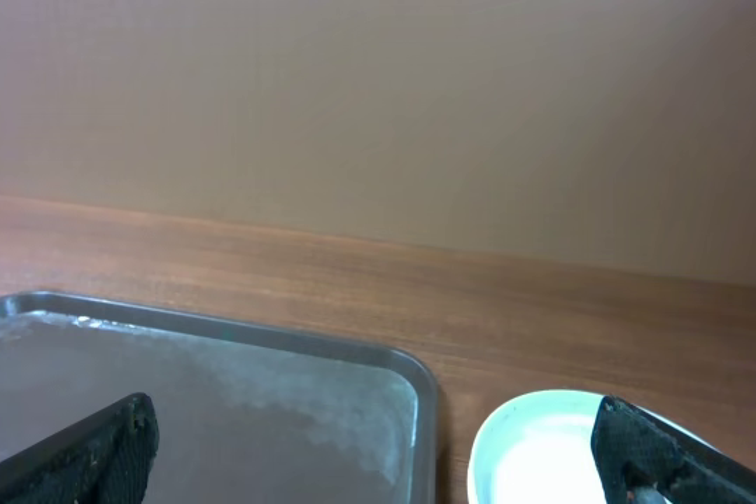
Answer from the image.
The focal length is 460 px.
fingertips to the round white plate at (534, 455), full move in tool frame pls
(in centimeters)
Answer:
10.9 to the right, 18.8 down and 15.4 forward
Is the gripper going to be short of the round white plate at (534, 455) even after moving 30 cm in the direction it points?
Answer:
no
